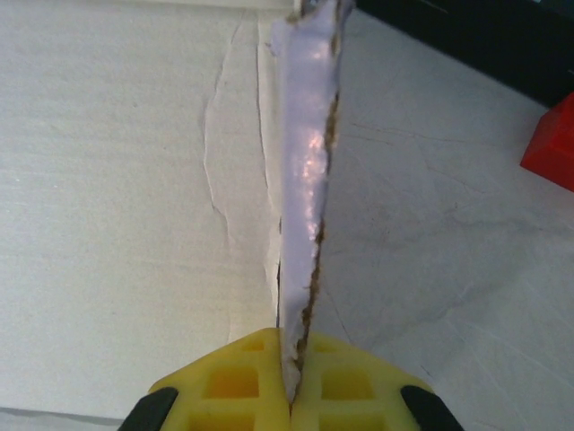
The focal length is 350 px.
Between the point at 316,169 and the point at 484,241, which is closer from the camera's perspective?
the point at 316,169

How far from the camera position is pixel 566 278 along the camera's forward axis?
14.6cm

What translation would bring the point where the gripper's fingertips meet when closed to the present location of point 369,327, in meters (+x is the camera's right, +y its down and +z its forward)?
(0.033, 0.009, 0.048)

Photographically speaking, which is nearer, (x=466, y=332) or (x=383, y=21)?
(x=466, y=332)

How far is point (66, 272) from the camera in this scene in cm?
14.7

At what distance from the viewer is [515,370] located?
13.5 centimetres

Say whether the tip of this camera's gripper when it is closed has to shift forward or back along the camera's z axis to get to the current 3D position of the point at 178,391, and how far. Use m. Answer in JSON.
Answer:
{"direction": "back", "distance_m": 0.029}

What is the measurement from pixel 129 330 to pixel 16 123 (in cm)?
11.2

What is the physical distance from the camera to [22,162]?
159mm

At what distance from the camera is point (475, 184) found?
15.9cm

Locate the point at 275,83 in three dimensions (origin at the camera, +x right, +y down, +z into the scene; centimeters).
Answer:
(-0.3, -6.2, 16.5)

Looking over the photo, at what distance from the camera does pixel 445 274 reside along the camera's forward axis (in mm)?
147

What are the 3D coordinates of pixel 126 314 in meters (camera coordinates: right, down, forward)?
(-0.063, 0.040, 0.142)

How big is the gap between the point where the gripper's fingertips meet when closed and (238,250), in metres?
0.06

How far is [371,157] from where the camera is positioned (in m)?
0.16

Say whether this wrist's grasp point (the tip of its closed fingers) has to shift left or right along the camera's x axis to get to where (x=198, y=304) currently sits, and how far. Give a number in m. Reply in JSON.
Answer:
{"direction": "left", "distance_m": 0.036}

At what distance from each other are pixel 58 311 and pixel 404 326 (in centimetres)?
14.0

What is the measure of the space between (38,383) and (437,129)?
7.93 inches

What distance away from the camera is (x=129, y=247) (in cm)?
14.9

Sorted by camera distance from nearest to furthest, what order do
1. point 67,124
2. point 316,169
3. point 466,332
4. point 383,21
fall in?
point 316,169
point 466,332
point 67,124
point 383,21

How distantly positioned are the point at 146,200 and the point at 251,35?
0.308 feet

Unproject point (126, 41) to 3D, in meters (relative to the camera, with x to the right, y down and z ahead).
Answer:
(-0.076, -0.086, 0.171)

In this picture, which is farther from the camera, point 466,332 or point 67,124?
point 67,124

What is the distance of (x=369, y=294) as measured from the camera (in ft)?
0.47

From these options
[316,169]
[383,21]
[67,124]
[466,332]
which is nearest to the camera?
[316,169]

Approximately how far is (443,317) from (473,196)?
56mm

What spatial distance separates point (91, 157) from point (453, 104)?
0.17 meters
